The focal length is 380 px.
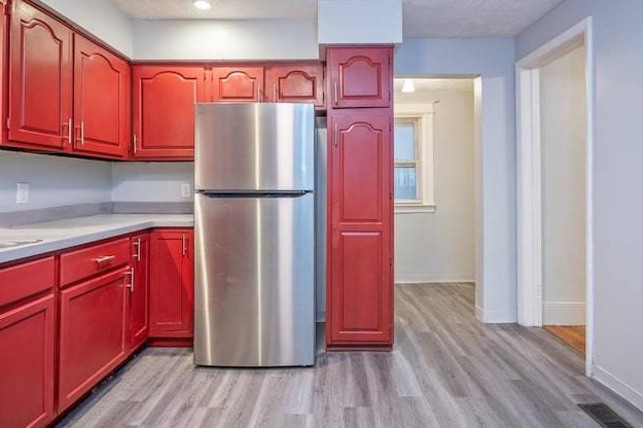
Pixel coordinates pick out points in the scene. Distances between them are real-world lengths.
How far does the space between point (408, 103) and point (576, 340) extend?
296 centimetres

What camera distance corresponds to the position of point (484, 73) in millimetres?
3082

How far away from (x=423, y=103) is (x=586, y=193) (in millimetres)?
2622

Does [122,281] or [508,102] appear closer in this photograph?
[122,281]

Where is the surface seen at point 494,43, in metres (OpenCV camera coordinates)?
(1.41, -1.39, 3.07)

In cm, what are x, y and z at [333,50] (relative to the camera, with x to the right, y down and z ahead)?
(8, -109, 253)

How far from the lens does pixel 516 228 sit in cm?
305

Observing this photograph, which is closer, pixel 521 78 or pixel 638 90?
pixel 638 90

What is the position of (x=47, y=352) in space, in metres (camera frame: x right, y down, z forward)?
(-1.15, 0.58, 1.60)

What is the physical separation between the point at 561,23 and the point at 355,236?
1.95 metres

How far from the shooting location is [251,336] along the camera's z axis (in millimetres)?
2298

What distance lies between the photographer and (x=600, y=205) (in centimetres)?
211

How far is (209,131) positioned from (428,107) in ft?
10.1

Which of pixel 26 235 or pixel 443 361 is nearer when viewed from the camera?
pixel 26 235

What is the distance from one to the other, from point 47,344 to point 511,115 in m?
3.34

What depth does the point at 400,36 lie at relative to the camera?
2.46 metres

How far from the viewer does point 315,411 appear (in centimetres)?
186

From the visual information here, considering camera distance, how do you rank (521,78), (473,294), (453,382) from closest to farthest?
1. (453,382)
2. (521,78)
3. (473,294)

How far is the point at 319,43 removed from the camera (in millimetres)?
2500

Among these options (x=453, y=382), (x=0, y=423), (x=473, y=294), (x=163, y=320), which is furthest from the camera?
(x=473, y=294)

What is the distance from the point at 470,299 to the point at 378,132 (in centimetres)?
221

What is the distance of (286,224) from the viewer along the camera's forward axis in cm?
228

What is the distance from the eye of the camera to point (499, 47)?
3.07 metres
